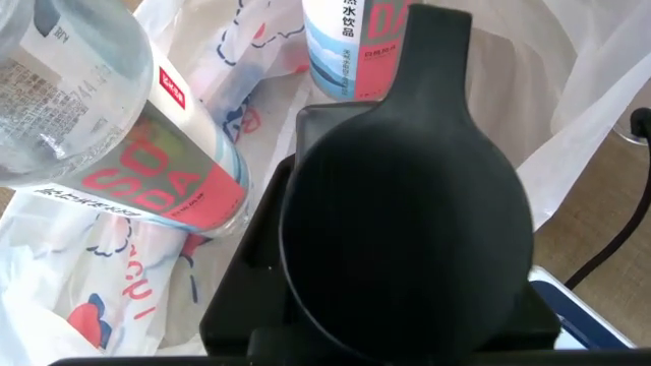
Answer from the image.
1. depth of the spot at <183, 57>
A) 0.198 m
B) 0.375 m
A
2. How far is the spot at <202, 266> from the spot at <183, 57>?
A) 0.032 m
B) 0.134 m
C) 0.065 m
B
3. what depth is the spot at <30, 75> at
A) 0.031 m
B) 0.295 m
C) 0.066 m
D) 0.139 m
C
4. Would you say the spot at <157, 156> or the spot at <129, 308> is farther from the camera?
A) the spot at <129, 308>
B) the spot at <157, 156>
A
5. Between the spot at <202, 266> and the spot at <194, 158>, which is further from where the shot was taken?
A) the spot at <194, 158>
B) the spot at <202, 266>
B
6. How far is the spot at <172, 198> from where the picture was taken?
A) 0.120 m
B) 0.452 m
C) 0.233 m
A
